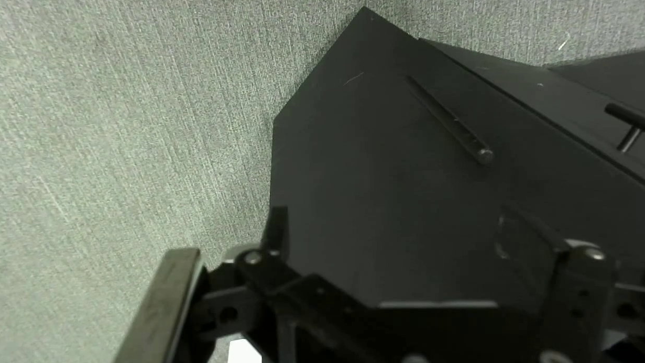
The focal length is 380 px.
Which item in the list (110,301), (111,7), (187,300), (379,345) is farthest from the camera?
(110,301)

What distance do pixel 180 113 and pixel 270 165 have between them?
0.837 feet

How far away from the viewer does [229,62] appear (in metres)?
0.882

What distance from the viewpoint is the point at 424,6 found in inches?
33.40

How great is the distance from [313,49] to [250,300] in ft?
2.751

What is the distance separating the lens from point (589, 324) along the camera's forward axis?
0.082m

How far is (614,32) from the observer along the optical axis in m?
0.901

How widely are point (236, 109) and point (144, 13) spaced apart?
0.901 feet

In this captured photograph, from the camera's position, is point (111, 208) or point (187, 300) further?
point (111, 208)

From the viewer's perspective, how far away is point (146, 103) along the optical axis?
3.011ft

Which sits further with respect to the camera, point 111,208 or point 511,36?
point 111,208

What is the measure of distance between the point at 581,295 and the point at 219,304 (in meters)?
0.093

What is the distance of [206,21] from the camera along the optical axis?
0.835 metres

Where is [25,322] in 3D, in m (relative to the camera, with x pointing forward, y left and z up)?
(1.261, 0.965, -0.460)

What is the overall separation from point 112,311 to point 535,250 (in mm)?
1421

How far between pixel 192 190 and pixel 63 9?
493 mm

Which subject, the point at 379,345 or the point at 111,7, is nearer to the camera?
the point at 379,345

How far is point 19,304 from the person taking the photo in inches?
47.98

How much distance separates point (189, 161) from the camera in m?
1.004

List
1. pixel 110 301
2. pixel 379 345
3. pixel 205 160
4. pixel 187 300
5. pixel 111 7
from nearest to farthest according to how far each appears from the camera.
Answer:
pixel 379 345 < pixel 187 300 < pixel 111 7 < pixel 205 160 < pixel 110 301

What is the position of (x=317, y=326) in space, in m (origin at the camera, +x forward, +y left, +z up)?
(0.085, 0.001, -0.032)

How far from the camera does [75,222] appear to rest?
1.075 meters

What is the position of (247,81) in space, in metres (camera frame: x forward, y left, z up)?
(0.908, 0.177, 0.237)
